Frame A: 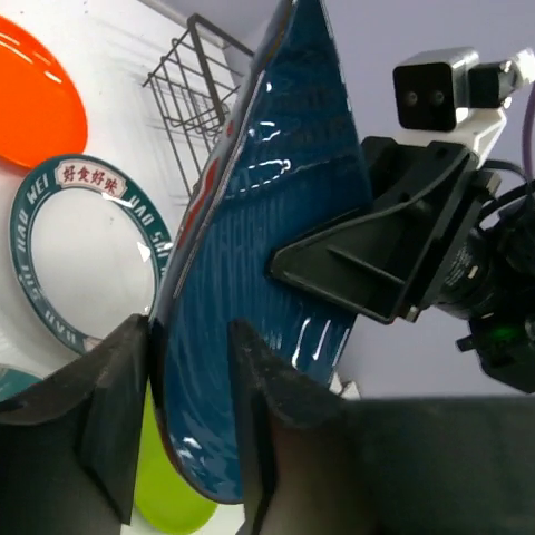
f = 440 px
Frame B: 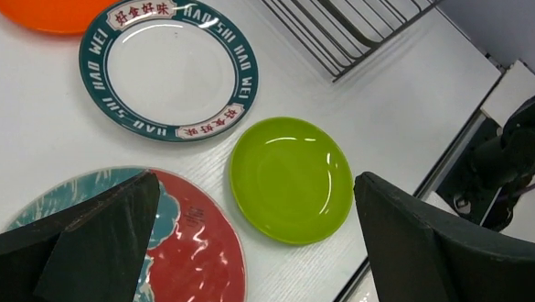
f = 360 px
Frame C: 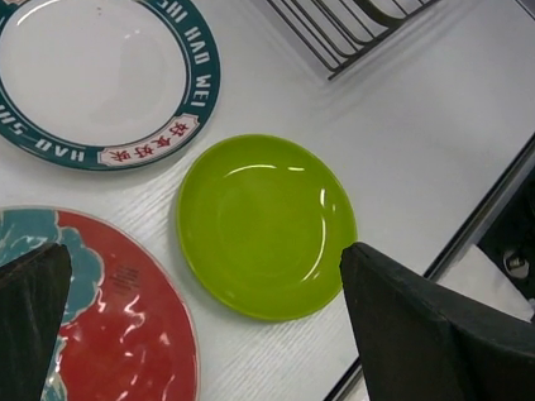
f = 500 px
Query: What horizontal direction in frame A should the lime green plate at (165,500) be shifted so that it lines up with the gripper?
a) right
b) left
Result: a
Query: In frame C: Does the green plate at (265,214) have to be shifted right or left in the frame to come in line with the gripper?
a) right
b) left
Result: b
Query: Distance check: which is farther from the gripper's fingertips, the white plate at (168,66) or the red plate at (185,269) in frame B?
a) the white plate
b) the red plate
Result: a
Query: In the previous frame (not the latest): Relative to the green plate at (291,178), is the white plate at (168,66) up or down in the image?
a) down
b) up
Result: b
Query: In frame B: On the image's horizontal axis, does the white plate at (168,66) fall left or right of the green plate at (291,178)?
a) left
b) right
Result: a
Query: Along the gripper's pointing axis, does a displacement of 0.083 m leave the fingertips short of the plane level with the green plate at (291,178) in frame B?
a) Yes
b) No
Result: a
